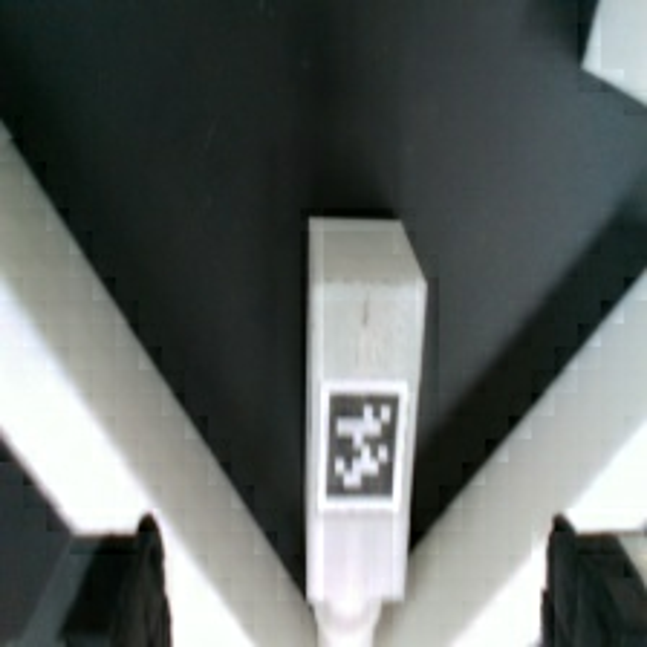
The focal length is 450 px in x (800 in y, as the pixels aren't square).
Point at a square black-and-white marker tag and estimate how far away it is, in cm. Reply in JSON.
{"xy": [362, 428], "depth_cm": 12.8}
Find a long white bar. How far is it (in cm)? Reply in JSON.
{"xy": [85, 411], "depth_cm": 12.1}
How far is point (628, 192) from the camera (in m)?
0.151
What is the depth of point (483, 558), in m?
0.155
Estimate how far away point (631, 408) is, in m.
0.143
